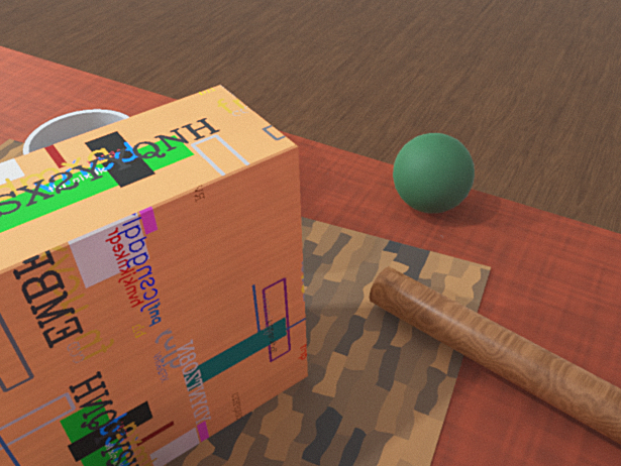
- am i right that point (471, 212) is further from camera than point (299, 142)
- No.
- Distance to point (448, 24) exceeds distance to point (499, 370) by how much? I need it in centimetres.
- by 231.5 cm
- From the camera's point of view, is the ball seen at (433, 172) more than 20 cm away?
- Yes.
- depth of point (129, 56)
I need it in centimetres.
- Estimated at 250.7 cm.
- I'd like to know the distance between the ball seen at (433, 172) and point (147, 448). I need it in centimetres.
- About 24.5 cm, straight-line.
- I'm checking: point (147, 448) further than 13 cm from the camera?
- Yes.
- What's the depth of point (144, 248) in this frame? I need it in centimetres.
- Approximately 23.3 cm.
